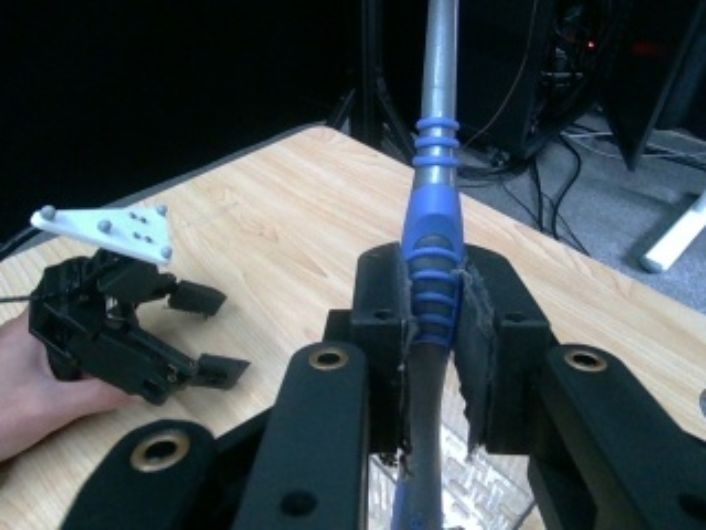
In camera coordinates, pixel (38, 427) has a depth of 30 centimeters.
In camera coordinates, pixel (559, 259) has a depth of 45 centimeters.
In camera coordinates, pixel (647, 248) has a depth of 141 centimeters.
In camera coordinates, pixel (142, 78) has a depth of 108 centimeters.
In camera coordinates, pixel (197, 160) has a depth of 127 centimeters.
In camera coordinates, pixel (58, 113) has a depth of 100 centimeters.
